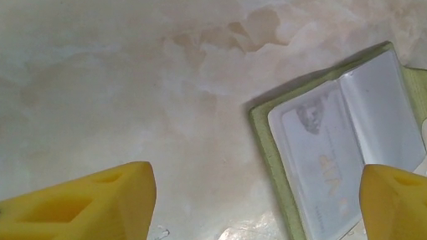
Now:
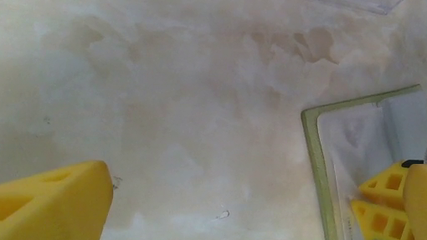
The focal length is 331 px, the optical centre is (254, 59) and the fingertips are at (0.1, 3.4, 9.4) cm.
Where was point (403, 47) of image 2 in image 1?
[370, 5]
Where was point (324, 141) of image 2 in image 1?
[278, 136]
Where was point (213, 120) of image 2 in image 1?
[137, 145]
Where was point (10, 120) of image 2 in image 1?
out of view
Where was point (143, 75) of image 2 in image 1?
[44, 118]
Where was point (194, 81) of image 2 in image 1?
[109, 109]
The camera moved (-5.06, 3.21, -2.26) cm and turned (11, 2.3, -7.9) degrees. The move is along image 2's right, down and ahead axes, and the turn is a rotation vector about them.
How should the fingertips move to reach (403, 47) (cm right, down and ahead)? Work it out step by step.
Match in image 1: (370, 5)
Lens distortion: small
Without the rotation = (370, 5) rotated by (-11, -2.3, 7.9) degrees = (356, 84)
Parallax in x = 356 - 403 = -47 px
Pixels from centre = 356 - 254 = 102 px
Depth = (focal length * move right - pixels from centre * move ahead) / parallax = (331 * (-5.06) - 102 * (-2.26)) / (-47) = (-1674.86 - (-230.52)) / (-47) = -1444.34 / (-47) = 30.7 cm
Right of the camera = (x - centre x) * depth / focal length = (403 - 254) * 30.7 / 331 = 13.8 cm
Down from the camera = (y - centre y) * depth / focal length = (47 - 59) * 30.7 / 331 = -1.1 cm
Offset = (right, down, depth) - fingertips = (13.8, -1.1, 30.7) - (0.1, 3.4, 9.4) = (13.7, -4.5, 21.3) cm
Would closing now pinch that exact spot? no
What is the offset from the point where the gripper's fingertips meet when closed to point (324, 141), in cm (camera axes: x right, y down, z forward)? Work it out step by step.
Match in image 1: (278, 136)
Lens distortion: small
Without the rotation = (278, 136) rotated by (-11, -2.3, 7.9) degrees = (250, 209)
Parallax in x = 250 - 324 = -74 px
Pixels from centre = 250 - 254 = -4 px
Depth = (focal length * move right - pixels from centre * move ahead) / parallax = (331 * (-5.06) - (-4) * (-2.26)) / (-74) = (-1674.86 - 9.04) / (-74) = -1683.9 / (-74) = 22.8 cm
Right of the camera = (x - centre x) * depth / focal length = (324 - 254) * 22.8 / 331 = 4.8 cm
Down from the camera = (y - centre y) * depth / focal length = (141 - 59) * 22.8 / 331 = 5.6 cm
Offset = (right, down, depth) - fingertips = (4.8, 5.6, 22.8) - (0.1, 3.4, 9.4) = (4.7, 2.2, 13.4) cm
Would closing now pinch that exact spot? no
